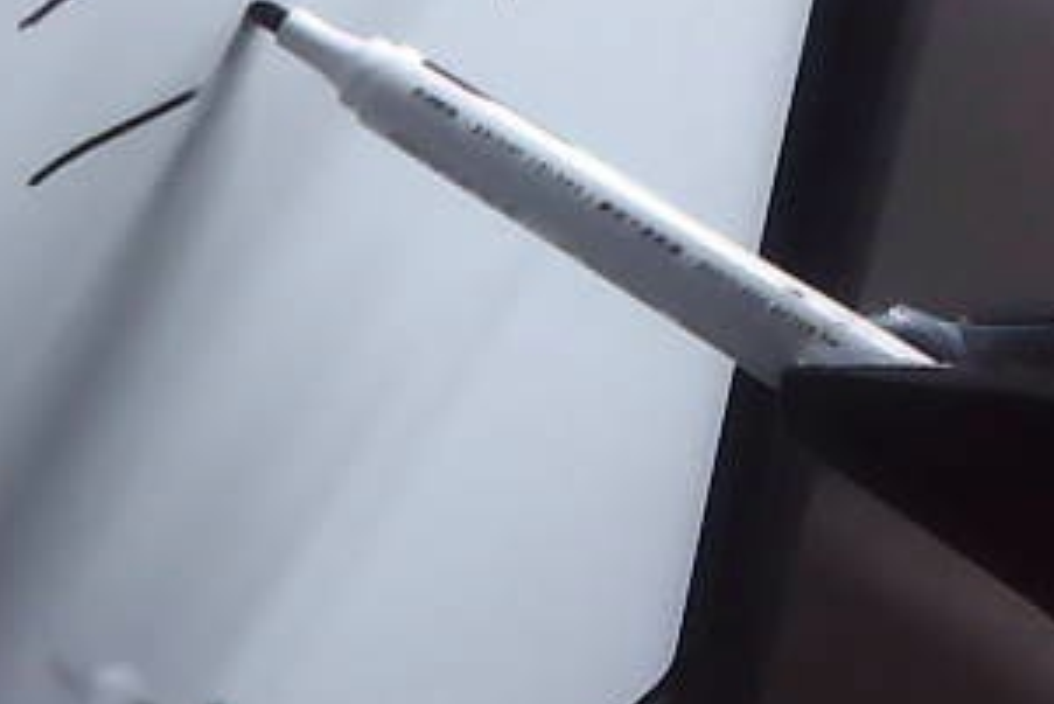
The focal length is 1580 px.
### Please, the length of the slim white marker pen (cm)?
10.9 cm

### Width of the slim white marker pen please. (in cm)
1.4 cm

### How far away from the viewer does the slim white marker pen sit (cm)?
23.3 cm

